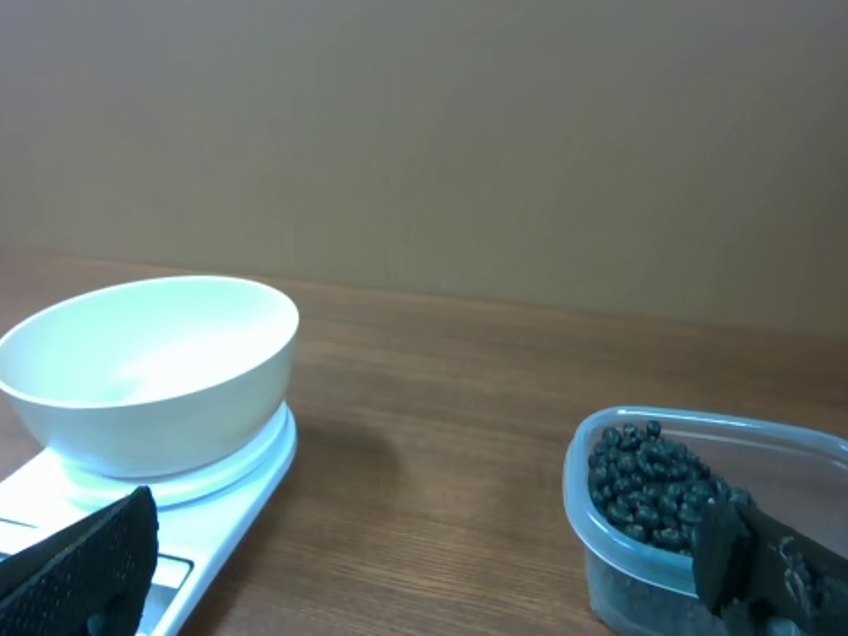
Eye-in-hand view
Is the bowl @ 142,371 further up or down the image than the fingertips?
Up
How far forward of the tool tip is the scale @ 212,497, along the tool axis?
~177 mm
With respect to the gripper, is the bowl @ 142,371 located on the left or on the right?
Left
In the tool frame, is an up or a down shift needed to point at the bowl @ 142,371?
Down
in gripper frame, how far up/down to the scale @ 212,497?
155 mm down
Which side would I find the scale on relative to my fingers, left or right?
Left
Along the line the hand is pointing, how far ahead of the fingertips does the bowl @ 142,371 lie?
~273 mm
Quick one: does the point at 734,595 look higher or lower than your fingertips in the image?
Lower
